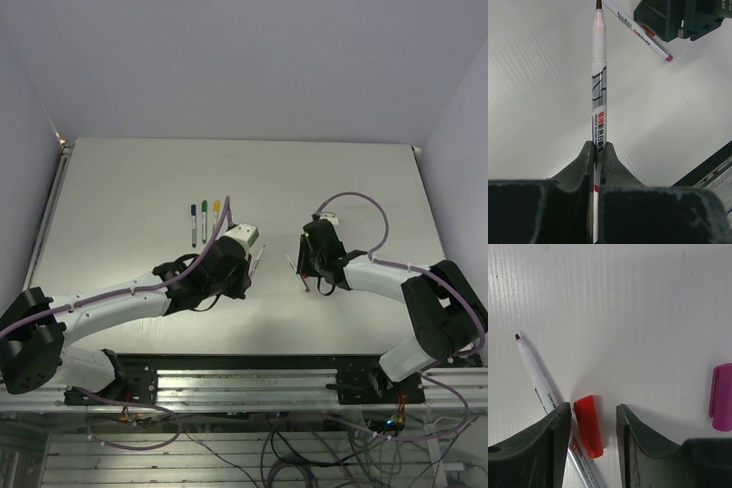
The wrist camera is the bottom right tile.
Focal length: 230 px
From the viewpoint of this photo, the red cap at pixel (589,434) is 14.9 cm away.
The distance from the fingertips to the magenta cap at pixel (726,396) is 7.7 cm.
Compared with the jaws, the loose pen at pixel (542,390) is off to the left.
